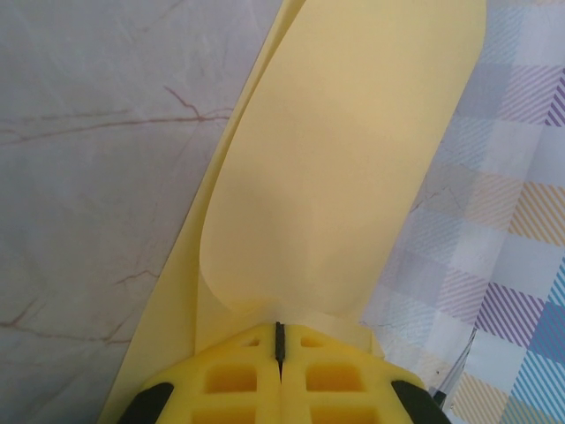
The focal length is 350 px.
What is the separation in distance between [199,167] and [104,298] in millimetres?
26

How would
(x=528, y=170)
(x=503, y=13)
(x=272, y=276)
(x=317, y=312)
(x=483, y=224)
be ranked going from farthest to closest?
(x=528, y=170), (x=483, y=224), (x=503, y=13), (x=317, y=312), (x=272, y=276)

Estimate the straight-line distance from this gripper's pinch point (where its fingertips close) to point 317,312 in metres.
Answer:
0.02

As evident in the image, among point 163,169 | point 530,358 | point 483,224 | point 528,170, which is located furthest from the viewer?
point 530,358

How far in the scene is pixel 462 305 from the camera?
0.37 m

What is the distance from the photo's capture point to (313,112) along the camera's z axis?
0.08 m

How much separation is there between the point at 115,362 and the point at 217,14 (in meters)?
0.06

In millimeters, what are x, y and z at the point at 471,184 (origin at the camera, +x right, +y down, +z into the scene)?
(131, -20, 232)

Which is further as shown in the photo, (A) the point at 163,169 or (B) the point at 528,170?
(B) the point at 528,170

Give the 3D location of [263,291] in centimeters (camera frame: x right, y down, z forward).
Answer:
(-0.3, 1.9, 8.6)

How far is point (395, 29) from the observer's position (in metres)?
0.10

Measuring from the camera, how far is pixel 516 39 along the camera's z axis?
210mm

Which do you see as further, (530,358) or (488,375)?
(488,375)

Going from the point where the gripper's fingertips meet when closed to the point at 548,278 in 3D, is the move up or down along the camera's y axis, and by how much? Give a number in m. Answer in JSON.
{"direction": "down", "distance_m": 0.064}

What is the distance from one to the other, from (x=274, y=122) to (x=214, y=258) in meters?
0.03

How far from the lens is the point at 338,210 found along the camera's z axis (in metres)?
0.10

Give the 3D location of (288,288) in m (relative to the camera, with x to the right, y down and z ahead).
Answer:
(0.003, 0.020, 0.095)

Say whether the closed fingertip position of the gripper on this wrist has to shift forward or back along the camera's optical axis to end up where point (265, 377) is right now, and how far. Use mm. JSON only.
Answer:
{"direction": "back", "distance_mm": 30}

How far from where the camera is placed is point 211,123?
6.0cm

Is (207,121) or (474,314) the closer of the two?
(207,121)

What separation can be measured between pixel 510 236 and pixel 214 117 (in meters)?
0.61

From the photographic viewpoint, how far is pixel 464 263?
0.30 metres

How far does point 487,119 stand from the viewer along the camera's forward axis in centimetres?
21.4

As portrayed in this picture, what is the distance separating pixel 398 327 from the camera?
0.20 meters

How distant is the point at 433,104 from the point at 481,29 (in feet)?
0.16

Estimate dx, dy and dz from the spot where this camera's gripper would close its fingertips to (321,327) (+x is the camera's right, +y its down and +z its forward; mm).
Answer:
(14, 3, 23)
